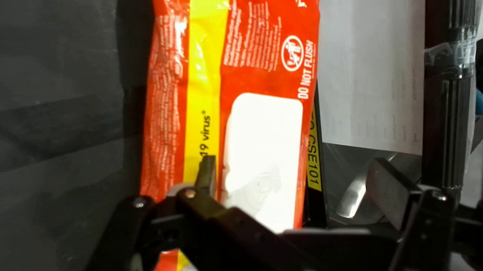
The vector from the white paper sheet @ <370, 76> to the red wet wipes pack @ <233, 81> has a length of 22.1 cm.
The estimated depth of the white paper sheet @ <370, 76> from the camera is 32.3 cm.
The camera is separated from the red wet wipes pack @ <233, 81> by 17.1 cm.
